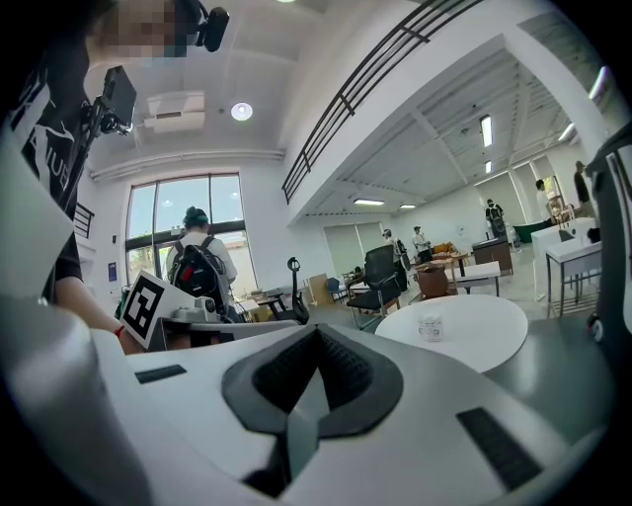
What distance separates pixel (306, 238) from the camera in feet? Just the number.
16
what depth is pixel (273, 277) at
Use feet. Just the number.
13
Which one is closer to the lens, pixel (291, 281) or pixel (223, 264), in this image?
pixel (223, 264)
So how much further back is pixel (317, 284) than pixel (308, 117), then in feet? Just the number.
5
Is it more than 20 ft from the camera to pixel (440, 170)? Return a boolean.
False
If I drew a straight line from pixel (308, 117) to pixel (273, 277), how long would it be in feet? Just the number.
14
